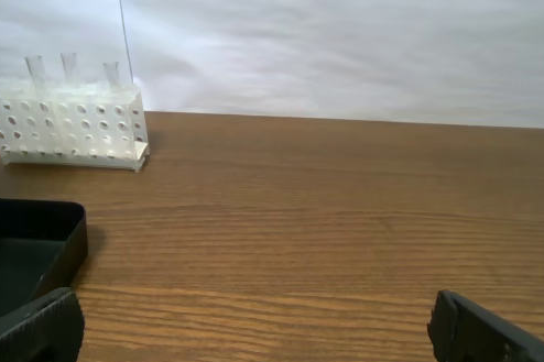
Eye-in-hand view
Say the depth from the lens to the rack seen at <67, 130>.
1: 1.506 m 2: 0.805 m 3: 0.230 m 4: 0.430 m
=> 4
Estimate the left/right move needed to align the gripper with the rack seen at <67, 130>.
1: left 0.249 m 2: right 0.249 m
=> 1
